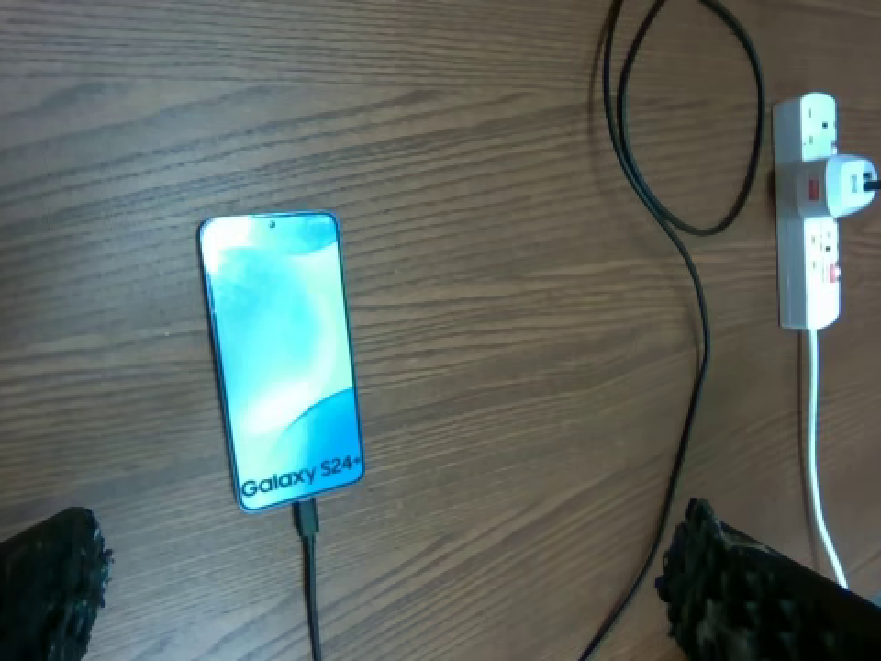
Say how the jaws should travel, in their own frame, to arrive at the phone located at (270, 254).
6.6 centimeters to the left, then 3.0 centimeters down, then 23.1 centimeters forward

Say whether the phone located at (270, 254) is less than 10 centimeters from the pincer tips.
no

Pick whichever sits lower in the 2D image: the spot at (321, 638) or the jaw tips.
the spot at (321, 638)

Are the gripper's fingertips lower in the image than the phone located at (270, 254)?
yes

